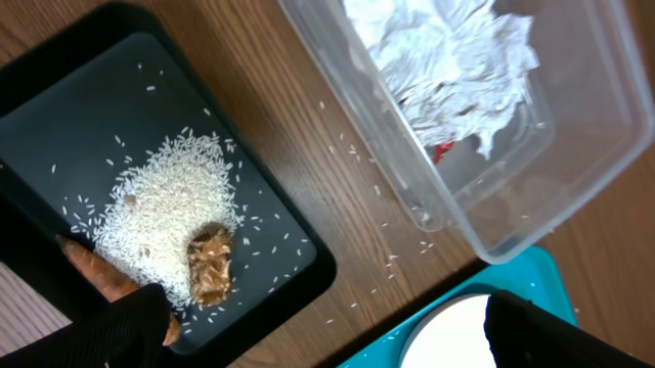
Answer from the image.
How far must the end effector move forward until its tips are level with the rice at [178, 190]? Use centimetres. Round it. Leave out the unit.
18
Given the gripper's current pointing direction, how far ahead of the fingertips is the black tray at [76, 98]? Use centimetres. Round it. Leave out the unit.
19
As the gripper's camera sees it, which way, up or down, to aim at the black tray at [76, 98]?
up
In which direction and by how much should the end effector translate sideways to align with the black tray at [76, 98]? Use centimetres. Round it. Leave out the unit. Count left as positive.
20
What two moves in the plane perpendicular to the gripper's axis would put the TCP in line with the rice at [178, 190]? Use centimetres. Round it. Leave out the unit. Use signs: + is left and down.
[13, 6]
